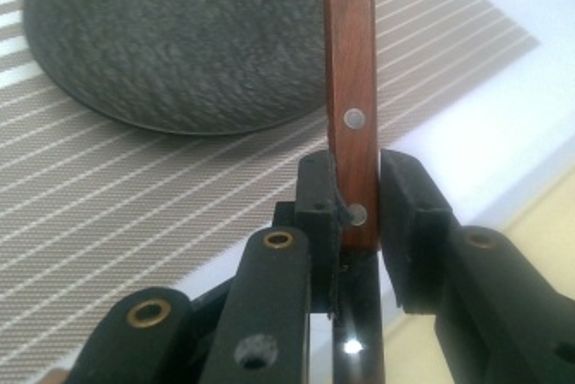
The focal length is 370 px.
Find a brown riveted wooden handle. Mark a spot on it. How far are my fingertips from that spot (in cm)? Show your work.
Where the fingertips would meet: at (352, 198), depth ≈ 11.2 cm
Brown riveted wooden handle: at (357, 186), depth ≈ 10.2 cm
Forward = object depth - fingertip depth = 10.2 - 11.2 = -1.0 cm
Right of the fingertips ≈ 0.0 cm
Down from the fingertips ≈ -0.4 cm
Distance = sqrt(forward^2 + right^2 + down^2) = sqrt((-1.0)^2 + 0.0^2 + (-0.4)^2) = 1.1 cm
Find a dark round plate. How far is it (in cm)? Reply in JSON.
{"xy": [183, 50], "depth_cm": 23.4}
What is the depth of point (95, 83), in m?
0.200
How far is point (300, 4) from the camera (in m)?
0.264
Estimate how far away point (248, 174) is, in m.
0.210
